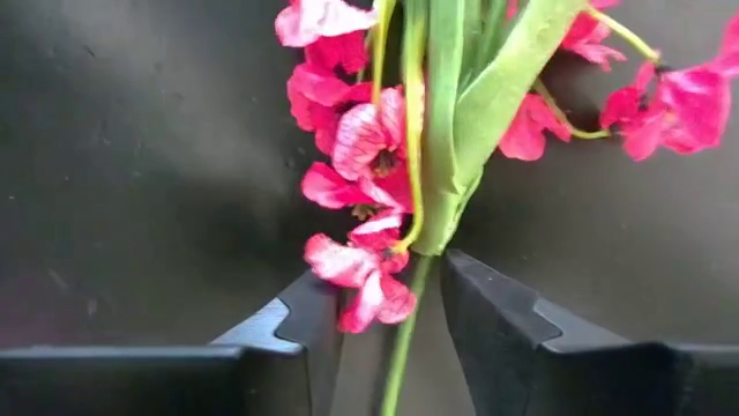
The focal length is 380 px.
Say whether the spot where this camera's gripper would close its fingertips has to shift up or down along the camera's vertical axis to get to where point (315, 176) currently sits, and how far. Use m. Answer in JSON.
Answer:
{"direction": "up", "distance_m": 0.027}

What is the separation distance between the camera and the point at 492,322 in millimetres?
73

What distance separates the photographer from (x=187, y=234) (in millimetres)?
128

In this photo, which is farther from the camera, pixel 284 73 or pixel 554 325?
pixel 284 73

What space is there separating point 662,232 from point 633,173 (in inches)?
1.02

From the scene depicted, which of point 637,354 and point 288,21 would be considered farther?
point 288,21

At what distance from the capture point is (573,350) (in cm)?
5.3

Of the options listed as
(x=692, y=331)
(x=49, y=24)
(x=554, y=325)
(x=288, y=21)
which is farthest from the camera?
(x=692, y=331)

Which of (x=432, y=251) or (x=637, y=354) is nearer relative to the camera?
(x=637, y=354)

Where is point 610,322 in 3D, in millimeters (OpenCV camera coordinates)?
(91, 44, 139)

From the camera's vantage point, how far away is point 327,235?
0.129 m

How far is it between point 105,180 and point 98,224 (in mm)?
15

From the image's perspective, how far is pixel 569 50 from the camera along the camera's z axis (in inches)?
4.54

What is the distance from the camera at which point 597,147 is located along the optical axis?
12.7cm

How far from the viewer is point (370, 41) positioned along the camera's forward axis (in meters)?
0.099

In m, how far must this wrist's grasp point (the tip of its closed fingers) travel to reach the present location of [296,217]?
0.043

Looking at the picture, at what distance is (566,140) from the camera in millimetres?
124

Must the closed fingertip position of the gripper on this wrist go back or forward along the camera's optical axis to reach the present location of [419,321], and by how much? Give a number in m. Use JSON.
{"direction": "forward", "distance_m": 0.023}

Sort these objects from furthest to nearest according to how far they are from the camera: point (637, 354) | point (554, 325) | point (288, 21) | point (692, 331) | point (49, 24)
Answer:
point (692, 331)
point (49, 24)
point (288, 21)
point (554, 325)
point (637, 354)

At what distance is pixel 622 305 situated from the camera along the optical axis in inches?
5.48

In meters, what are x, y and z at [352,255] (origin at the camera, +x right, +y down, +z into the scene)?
(-0.003, 0.011, 0.086)

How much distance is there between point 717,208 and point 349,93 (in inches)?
5.59

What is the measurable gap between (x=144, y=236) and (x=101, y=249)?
1.5 cm

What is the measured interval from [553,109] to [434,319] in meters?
0.080

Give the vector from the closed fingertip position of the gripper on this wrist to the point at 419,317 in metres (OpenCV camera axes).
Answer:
(0.008, 0.021, 0.023)

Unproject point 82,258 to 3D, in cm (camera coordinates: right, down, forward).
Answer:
(-9.7, 1.8, 12.6)
